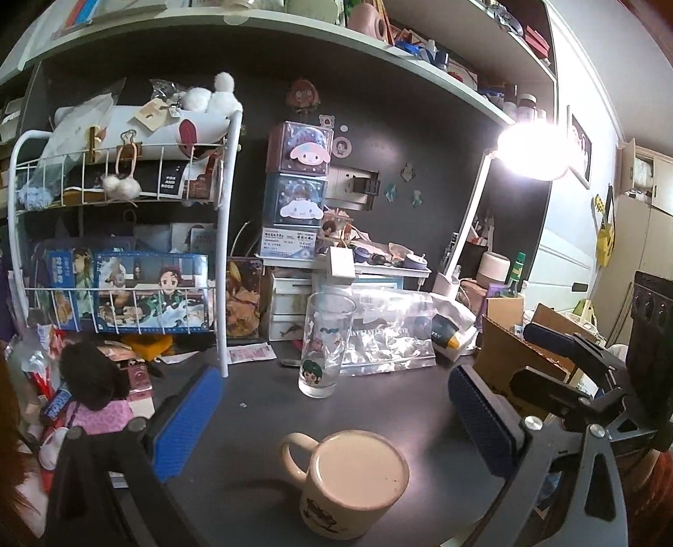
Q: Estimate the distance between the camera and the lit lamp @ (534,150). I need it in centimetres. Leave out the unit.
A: 37.0
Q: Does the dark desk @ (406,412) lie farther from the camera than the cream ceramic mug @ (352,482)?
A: yes
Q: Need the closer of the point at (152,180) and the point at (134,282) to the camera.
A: point at (152,180)
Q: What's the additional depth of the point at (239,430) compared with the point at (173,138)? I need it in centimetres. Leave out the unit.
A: 3.6
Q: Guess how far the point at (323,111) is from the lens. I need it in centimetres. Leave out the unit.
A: 50.5
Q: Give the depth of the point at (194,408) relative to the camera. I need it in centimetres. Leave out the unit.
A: 8.0
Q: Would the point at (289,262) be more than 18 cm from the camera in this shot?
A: yes
